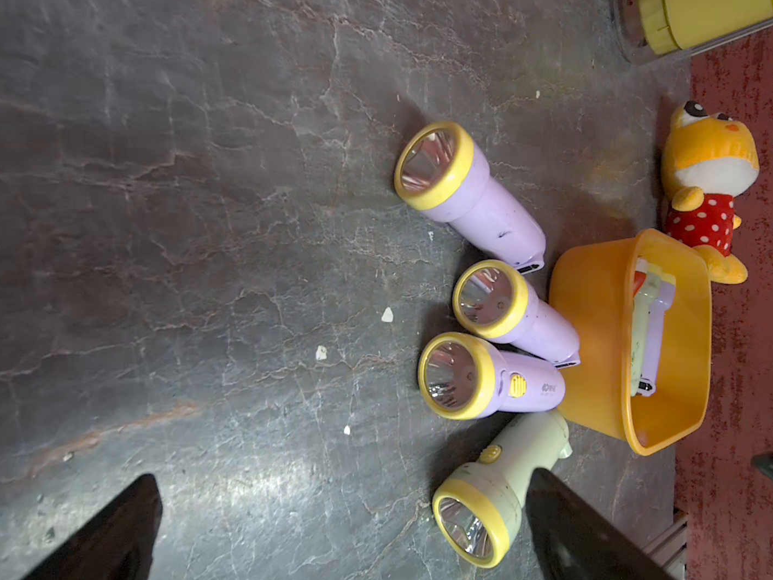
the orange tray located at x=584, y=320 axial distance ahead of gripper ... 18.0 centimetres.
the orange tray located at x=584, y=320 lateral side vs the fingertips ... Right.
